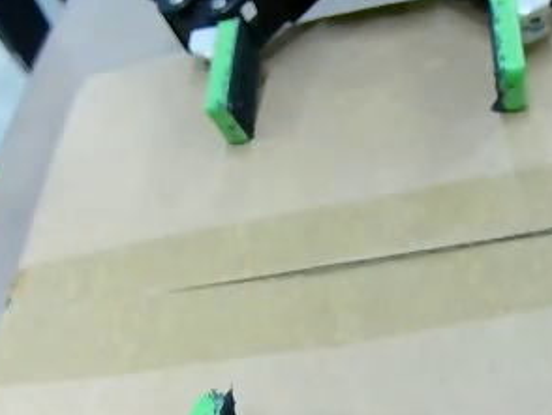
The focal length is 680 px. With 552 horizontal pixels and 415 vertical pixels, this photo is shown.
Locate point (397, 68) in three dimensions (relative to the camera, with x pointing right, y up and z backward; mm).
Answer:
(41, 48, -229)

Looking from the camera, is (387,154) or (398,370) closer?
(398,370)

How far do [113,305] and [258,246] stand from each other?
0.047 metres

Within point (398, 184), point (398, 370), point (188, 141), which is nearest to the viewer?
point (398, 370)

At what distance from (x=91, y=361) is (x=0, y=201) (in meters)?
0.286

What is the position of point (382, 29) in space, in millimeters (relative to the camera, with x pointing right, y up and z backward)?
(38, 66, -245)

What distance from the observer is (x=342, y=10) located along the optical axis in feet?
0.855

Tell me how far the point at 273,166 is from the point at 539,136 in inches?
3.26

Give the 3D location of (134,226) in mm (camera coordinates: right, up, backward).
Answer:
(-46, -6, -219)

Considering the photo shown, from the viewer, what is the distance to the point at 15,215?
421mm

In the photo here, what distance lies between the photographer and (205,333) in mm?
182

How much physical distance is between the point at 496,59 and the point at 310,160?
65 millimetres

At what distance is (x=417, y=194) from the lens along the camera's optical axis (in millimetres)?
191

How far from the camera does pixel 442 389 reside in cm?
14.9

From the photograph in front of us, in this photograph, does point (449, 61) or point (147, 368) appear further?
point (449, 61)

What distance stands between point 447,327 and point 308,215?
5.6 centimetres

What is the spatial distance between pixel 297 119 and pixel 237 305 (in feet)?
0.237

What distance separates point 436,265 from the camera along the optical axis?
17.2 cm

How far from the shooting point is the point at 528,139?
19.1 centimetres

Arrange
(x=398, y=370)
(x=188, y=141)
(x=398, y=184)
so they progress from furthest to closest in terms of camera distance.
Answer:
(x=188, y=141) > (x=398, y=184) > (x=398, y=370)

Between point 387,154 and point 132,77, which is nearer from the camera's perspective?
point 387,154

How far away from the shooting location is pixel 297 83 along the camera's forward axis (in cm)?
24.0

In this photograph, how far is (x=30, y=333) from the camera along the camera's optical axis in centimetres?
20.3
